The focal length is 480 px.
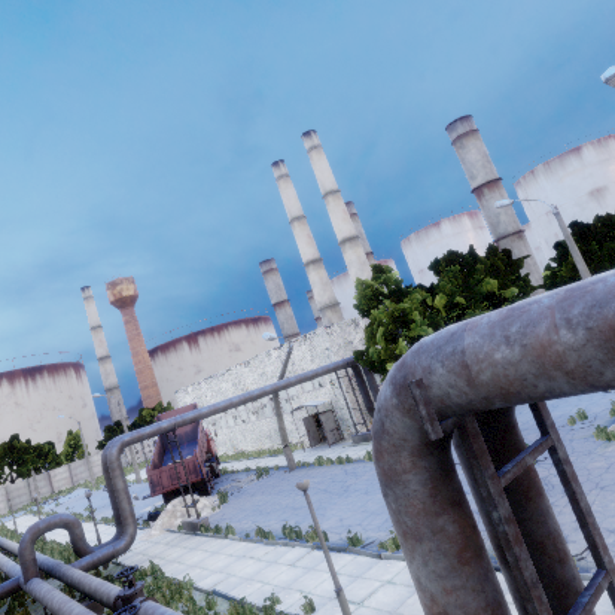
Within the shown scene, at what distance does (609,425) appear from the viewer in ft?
60.5

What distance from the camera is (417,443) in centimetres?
340

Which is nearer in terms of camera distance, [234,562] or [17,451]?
[234,562]

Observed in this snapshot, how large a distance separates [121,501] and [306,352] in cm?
1777

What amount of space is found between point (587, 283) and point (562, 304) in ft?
0.54

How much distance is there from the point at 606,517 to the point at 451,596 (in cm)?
1072

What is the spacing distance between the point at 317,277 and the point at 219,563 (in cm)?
4587

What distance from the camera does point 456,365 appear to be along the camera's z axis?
9.80ft

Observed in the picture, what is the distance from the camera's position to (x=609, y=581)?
3.75 metres

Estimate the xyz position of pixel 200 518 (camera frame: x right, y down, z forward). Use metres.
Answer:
(-5.04, 9.78, 22.33)

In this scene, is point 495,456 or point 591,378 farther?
point 495,456

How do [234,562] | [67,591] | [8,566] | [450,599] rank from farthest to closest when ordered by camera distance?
[8,566] → [67,591] → [234,562] → [450,599]

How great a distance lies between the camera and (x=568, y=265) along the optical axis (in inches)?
1427

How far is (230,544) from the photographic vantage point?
19.2m

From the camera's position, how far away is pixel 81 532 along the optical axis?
19.9 metres

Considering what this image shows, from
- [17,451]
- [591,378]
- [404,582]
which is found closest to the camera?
[591,378]

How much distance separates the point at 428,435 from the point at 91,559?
20.7 meters

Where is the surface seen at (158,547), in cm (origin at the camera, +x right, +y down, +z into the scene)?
(-696, 1108, 2225)

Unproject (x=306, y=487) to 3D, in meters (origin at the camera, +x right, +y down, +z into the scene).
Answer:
(-0.06, 3.69, 9.98)

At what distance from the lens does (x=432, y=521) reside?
135 inches

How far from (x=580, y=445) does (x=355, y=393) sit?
1507 centimetres

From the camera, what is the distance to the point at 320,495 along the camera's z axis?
21980mm

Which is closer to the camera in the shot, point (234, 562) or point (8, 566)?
point (234, 562)
